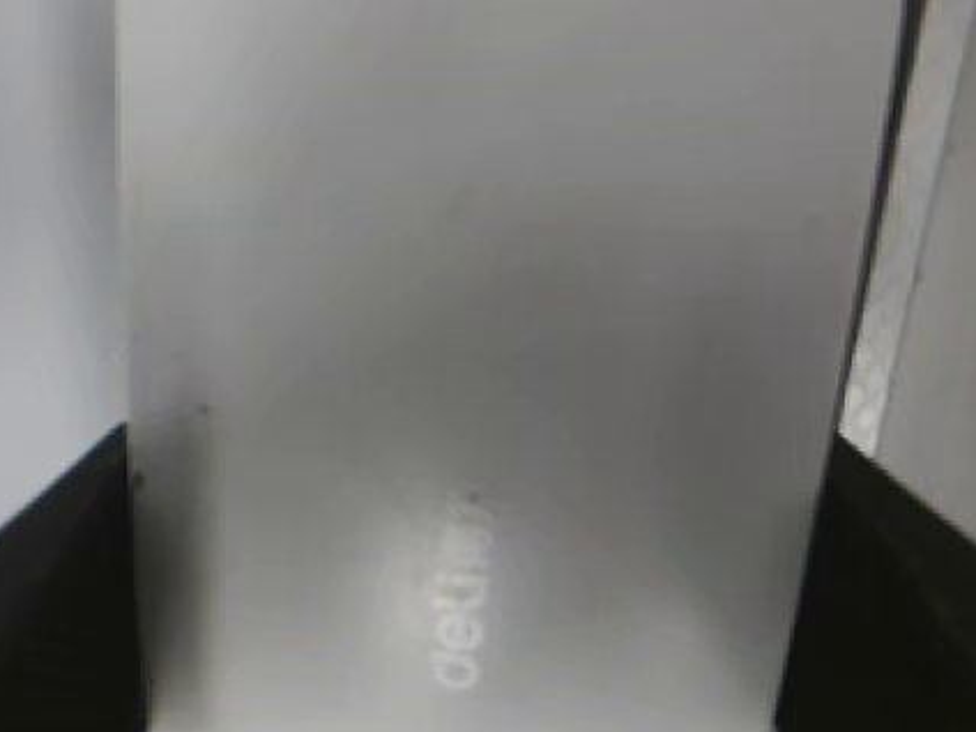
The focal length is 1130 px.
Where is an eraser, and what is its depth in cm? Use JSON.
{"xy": [491, 268], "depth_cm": 9.1}
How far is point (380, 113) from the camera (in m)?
0.088
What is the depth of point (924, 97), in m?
0.113
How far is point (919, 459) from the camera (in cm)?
14.4
